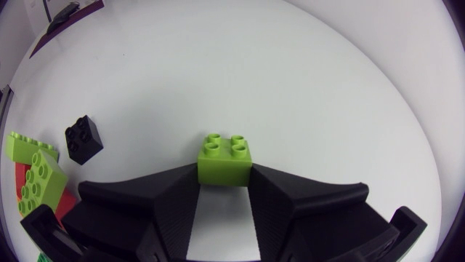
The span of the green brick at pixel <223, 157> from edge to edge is 1.3 inches.
